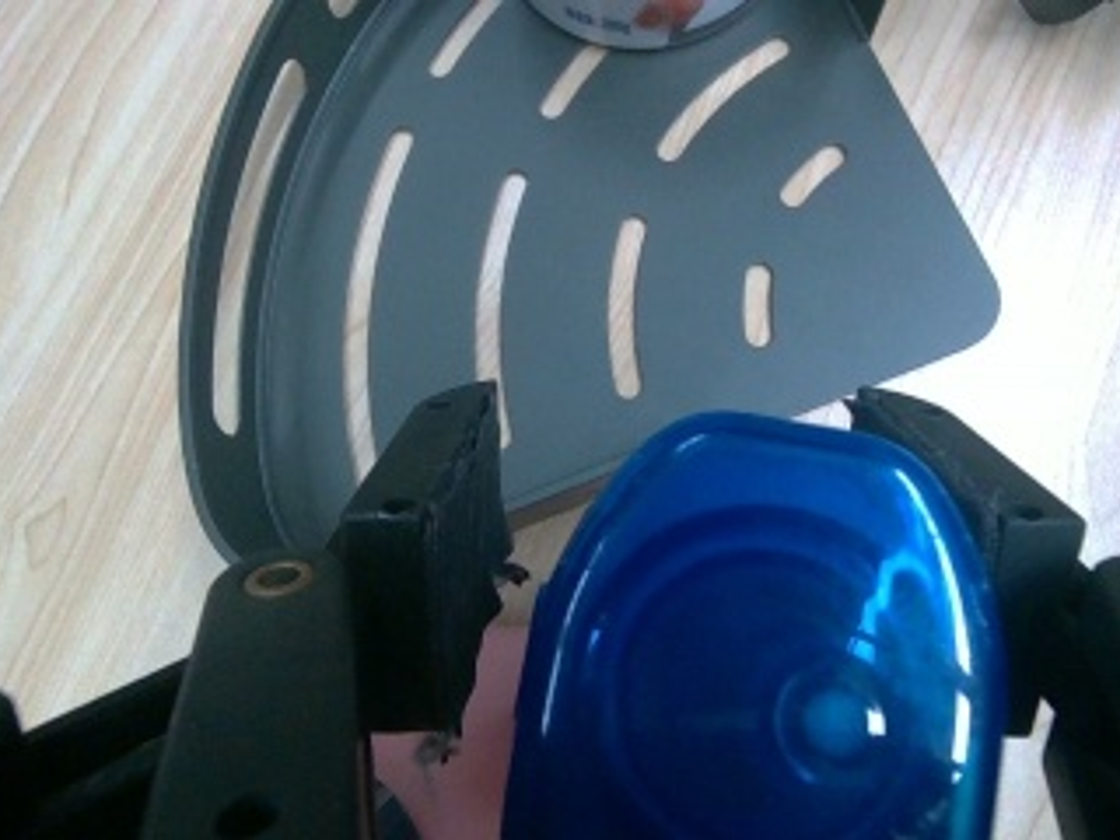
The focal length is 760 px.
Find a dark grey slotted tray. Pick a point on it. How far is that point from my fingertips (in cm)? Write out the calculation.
Where the fingertips would meet: at (673, 433), depth: about 11.2 cm
Dark grey slotted tray: at (887, 288), depth: about 22.4 cm
Forward = object depth - fingertip depth = 22.4 - 11.2 = 11.2 cm
Right of the fingertips: about 7.3 cm
Down from the fingertips: about -4.1 cm
Distance = sqrt(forward^2 + right^2 + down^2) = sqrt(11.2^2 + 7.3^2 + (-4.1)^2) = 14.0 cm
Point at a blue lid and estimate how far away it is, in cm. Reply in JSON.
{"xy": [761, 698], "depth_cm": 7.1}
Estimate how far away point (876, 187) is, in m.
0.230
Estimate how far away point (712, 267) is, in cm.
22.9
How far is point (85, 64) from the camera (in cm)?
25.7
